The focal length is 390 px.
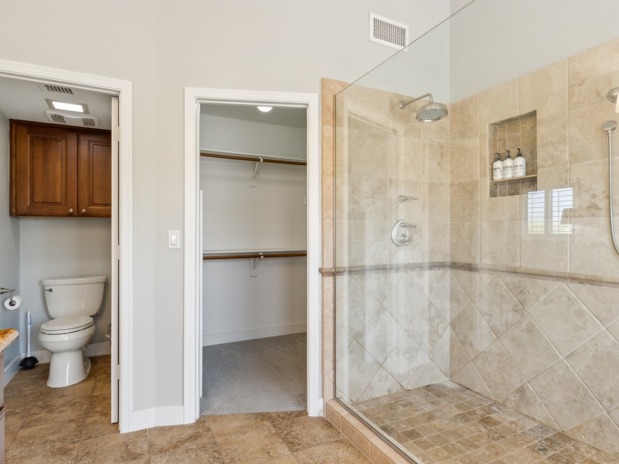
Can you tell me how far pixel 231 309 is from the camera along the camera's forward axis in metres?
3.96

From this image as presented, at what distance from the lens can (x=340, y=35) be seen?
2387 mm

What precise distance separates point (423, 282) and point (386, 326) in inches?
13.5

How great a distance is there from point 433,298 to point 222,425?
142 cm

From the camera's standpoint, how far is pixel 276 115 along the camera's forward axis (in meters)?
3.75

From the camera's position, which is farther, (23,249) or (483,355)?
(23,249)

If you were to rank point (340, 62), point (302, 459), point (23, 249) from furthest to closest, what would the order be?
point (23, 249) > point (340, 62) > point (302, 459)

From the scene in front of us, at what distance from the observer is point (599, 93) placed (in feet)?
3.97

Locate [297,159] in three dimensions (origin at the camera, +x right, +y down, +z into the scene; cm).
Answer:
(-11, -75, 397)

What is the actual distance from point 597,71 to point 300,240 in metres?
3.24

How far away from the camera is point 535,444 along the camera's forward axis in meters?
1.41

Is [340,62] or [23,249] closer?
[340,62]

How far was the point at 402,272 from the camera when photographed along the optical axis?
6.68 feet

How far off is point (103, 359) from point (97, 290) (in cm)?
61

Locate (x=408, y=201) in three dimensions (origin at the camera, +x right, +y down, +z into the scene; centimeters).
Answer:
(52, -16, 198)

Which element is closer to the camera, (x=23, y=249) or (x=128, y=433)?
(x=128, y=433)

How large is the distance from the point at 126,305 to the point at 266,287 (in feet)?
6.50

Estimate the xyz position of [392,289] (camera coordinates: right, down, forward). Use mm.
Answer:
(453, 312, 2078)

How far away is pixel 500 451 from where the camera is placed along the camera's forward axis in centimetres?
146

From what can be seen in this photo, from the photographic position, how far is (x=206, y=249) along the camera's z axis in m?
3.82

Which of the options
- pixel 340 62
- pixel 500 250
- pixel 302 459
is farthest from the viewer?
pixel 340 62

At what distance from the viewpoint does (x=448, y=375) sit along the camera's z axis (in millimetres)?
1882

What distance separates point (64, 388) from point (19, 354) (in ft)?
2.39
